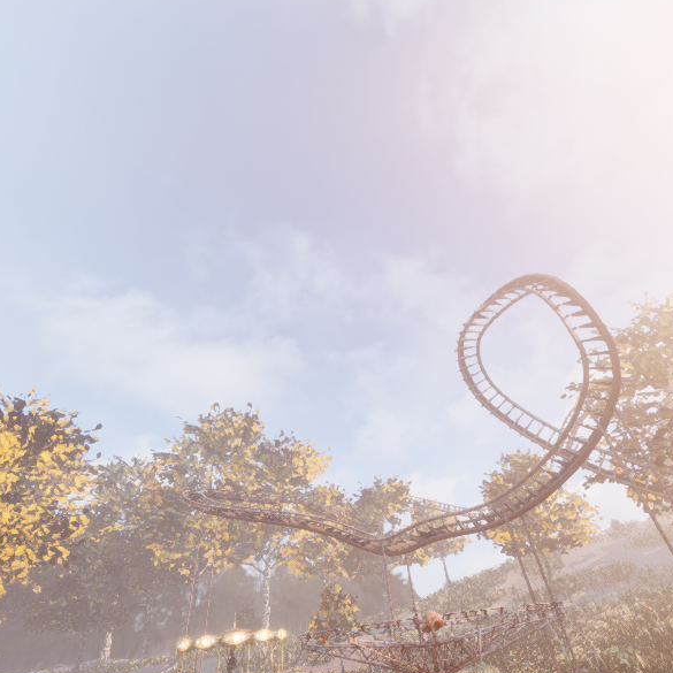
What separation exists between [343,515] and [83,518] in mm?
33517

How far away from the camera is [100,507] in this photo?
7194 centimetres

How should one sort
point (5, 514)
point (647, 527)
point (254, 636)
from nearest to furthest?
point (254, 636) < point (5, 514) < point (647, 527)

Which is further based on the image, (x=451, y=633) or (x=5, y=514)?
(x=451, y=633)

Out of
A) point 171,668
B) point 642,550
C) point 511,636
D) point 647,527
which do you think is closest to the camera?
point 511,636

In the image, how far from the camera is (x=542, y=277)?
23.7 meters

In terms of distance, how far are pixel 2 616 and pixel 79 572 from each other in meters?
17.0

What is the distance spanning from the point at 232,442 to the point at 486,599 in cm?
4934

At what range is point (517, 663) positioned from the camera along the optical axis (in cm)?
2723

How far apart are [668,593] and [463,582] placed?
37.2 metres

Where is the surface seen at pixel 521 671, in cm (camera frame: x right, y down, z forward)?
(1349, 2439, 2644)

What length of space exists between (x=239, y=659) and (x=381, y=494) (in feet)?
100

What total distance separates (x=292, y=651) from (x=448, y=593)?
84.0ft

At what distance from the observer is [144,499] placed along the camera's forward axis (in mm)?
57741

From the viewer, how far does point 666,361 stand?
26.1 meters

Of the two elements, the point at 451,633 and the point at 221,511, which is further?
the point at 451,633

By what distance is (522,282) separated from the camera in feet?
81.2

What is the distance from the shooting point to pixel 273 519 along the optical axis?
35.8 metres

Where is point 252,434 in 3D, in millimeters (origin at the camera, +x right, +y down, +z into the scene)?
(-16793, 19786, 74431)

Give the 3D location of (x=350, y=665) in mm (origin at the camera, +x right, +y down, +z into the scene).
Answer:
(1579, 36631, 40873)

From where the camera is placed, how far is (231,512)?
38493 millimetres

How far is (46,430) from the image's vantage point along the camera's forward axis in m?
46.2
